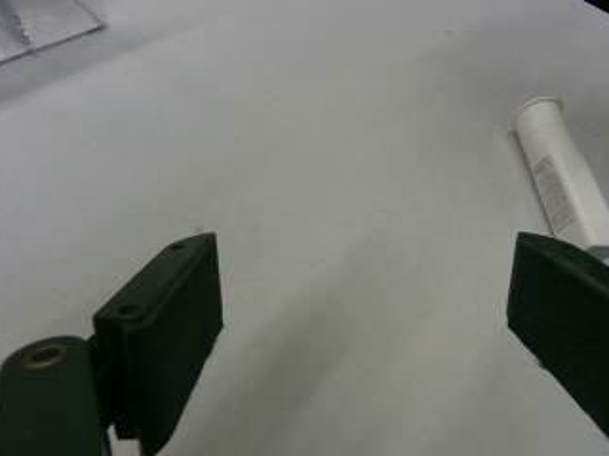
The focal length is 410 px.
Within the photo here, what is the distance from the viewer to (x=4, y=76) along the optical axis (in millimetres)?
206

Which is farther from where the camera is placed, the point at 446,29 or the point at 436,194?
the point at 446,29

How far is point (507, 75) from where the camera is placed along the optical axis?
0.26 m

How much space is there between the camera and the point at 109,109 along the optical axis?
0.20 metres

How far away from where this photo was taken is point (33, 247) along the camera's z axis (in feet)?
0.53

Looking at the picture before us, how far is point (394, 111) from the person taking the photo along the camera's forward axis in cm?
22.9

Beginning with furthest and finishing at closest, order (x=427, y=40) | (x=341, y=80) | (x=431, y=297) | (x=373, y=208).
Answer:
(x=427, y=40), (x=341, y=80), (x=373, y=208), (x=431, y=297)

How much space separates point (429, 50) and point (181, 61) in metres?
0.15

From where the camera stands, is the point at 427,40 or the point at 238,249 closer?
the point at 238,249

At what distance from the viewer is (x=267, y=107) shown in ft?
0.71

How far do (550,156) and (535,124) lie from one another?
0.076 ft

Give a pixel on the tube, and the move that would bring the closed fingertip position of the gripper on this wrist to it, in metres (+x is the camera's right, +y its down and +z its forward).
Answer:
(566,179), offset (0.107, -0.031, 0.075)

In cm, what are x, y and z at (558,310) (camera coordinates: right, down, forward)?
(5.2, 1.7, 8.0)

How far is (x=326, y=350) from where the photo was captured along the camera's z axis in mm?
152

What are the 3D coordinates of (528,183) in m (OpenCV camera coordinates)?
(0.119, -0.024, 0.212)

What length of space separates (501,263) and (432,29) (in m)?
0.18

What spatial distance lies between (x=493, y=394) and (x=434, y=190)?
0.10 meters

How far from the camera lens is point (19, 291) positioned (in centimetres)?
15.1
